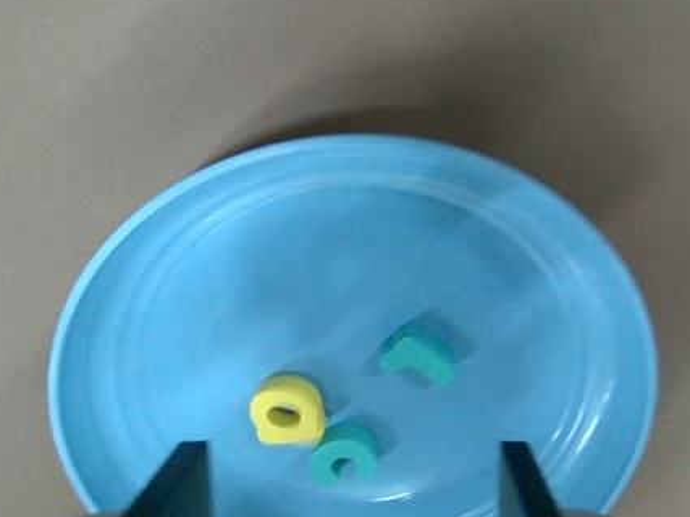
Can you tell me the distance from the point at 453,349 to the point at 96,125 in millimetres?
137

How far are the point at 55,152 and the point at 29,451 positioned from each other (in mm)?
118

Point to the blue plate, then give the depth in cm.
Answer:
(165, 302), 20.6 cm

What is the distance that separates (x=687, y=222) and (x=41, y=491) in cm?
26.0

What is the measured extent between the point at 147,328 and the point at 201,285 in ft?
0.07

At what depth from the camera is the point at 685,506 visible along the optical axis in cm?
26.3

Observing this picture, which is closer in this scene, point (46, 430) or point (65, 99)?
point (65, 99)

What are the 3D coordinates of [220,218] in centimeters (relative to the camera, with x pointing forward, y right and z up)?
(19.2, -3.7, 1.2)

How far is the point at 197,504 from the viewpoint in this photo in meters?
0.15

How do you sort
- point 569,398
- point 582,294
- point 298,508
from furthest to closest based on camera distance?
point 298,508, point 569,398, point 582,294

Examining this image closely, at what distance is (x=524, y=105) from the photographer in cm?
19.0

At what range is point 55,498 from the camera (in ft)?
0.84

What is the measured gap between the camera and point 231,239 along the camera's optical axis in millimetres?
198

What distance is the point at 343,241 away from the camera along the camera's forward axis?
0.20m

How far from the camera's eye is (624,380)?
21.3 centimetres

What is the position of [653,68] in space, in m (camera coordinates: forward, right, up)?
(0.185, 0.096, 0.059)

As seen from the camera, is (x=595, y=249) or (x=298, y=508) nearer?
(x=595, y=249)

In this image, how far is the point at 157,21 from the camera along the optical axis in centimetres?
18.0
